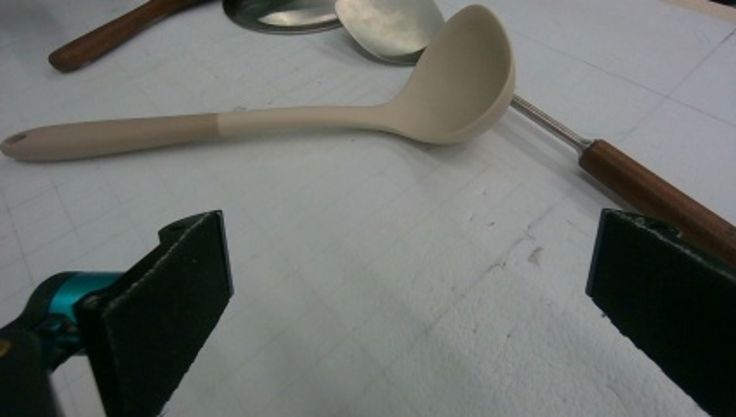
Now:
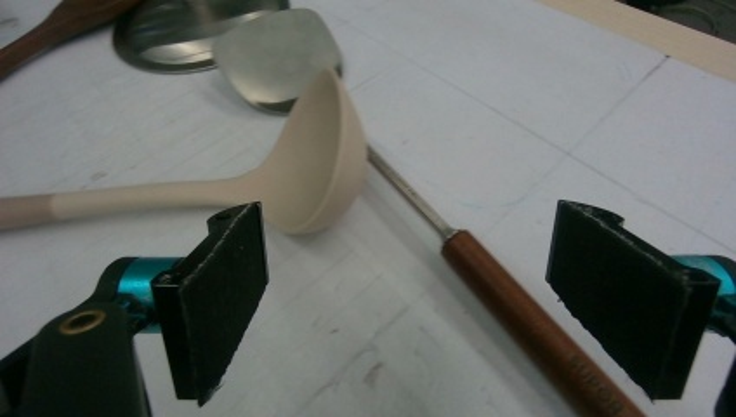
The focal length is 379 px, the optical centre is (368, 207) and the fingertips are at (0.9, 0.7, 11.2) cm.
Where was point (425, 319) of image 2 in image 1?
[570, 216]
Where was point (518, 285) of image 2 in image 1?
[659, 178]
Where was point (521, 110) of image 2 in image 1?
[615, 64]
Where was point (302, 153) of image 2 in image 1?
[445, 81]
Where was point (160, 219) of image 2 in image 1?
[306, 142]
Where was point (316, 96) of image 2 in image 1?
[458, 30]
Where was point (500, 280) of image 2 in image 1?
[643, 175]
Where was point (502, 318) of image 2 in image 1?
[647, 208]
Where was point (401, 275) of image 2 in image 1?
[540, 184]
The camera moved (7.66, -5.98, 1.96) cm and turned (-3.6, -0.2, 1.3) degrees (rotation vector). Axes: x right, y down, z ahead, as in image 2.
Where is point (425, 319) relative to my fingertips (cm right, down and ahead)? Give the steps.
Match in image 1: (570, 216)
Lens distortion: small
With the camera's turn undone = (570, 216) rotated by (3.6, 0.2, -1.3) degrees = (572, 188)
Shift in x = 572 − 425 = 147 px
Pixels from centre = 572 − 368 = 204 px
Depth = (focal length × move right − pixels from centre × move ahead) / shift = (379 × 7.66 − 204 × 1.96) / 147 = (2903.14 − 399.84) / 147 = 2503.3 / 147 = 17.0 cm
Right of the camera = (x − centre x) × depth / focal length = (425 − 368) × 17.0 / 379 = 2.6 cm
Down from the camera = (y − centre y) × depth / focal length = (319 − 207) × 17.0 / 379 = 5.0 cm
Offset = (right, down, depth) − fingertips = (2.6, 5.0, 17.0) − (0.9, 0.7, 11.2) = (1.7, 4.3, 5.8) cm
Between the fingers? no
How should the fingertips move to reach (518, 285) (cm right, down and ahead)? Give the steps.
Match in image 1: (659, 178)
Lens distortion: small
With the camera's turn undone = (659, 178) rotated by (3.6, 0.2, -1.3) degrees = (662, 147)
Shift in x = 662 − 518 = 144 px
Pixels from centre = 662 − 368 = 294 px
Depth = (focal length × move right − pixels from centre × move ahead) / shift = (379 × 7.66 − 294 × 1.96) / 144 = (2903.14 − 576.24) / 144 = 2326.9 / 144 = 16.2 cm
Right of the camera = (x − centre x) × depth / focal length = (518 − 368) × 16.2 / 379 = 6.4 cm
Down from the camera = (y − centre y) × depth / focal length = (285 − 207) × 16.2 / 379 = 3.3 cm
Offset = (right, down, depth) − fingertips = (6.4, 3.3, 16.2) − (0.9, 0.7, 11.2) = (5.5, 2.6, 5.0) cm
Between the fingers? no
